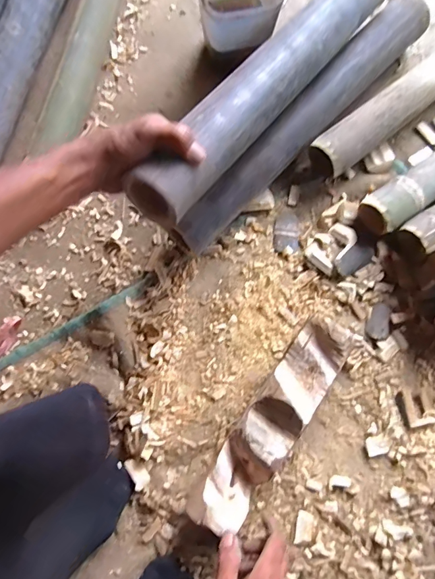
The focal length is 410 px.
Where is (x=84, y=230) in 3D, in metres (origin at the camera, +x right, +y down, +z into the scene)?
(-0.201, -0.088, 0.628)

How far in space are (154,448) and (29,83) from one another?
0.576 metres

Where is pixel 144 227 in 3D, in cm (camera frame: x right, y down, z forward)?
(-11.0, -9.4, 63.0)

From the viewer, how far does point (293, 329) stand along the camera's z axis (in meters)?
0.587

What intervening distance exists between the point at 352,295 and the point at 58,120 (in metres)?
0.500

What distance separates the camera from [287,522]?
53.3 centimetres

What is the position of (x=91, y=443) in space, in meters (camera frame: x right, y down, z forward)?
(-0.102, 0.124, 0.333)

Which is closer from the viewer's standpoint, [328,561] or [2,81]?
[328,561]

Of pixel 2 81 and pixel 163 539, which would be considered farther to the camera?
pixel 2 81

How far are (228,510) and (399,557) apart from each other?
23.2 centimetres

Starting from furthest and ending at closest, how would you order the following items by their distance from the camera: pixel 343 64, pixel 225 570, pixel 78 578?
pixel 343 64 → pixel 78 578 → pixel 225 570

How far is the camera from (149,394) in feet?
1.826

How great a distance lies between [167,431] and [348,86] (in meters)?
0.549

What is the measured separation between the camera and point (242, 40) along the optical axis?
0.588m

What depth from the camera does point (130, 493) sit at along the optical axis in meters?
0.534

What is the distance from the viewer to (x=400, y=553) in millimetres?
520

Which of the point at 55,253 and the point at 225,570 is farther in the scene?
the point at 55,253

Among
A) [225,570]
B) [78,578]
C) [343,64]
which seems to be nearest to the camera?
[225,570]

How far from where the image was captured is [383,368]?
573 mm

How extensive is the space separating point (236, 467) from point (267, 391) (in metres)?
0.109

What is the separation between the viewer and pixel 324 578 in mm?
515

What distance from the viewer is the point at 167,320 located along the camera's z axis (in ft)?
1.930

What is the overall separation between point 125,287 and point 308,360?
0.925 feet
